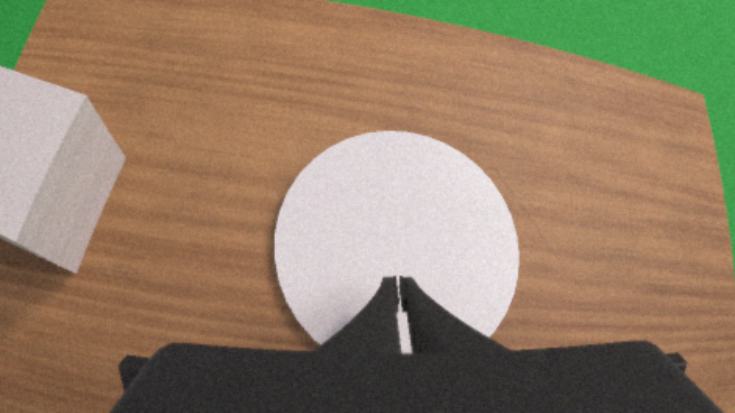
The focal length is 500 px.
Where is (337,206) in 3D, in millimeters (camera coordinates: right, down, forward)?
(-11, 0, 193)

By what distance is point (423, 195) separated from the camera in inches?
7.89

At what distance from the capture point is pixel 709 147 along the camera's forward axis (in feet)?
0.812

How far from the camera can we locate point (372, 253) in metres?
0.189

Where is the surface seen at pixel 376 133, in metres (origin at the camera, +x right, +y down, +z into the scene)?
(0.004, -0.030, 0.205)

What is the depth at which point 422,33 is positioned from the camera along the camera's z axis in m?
0.231

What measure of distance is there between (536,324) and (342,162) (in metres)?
0.104

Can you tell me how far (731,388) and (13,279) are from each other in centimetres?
34.1

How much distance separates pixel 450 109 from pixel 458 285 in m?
0.080

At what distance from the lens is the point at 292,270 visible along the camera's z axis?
0.597 ft

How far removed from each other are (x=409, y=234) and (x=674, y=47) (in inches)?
8.97

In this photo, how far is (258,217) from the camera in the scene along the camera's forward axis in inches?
7.48

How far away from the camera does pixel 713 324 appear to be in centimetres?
21.2

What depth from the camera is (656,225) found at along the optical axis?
22.2 centimetres
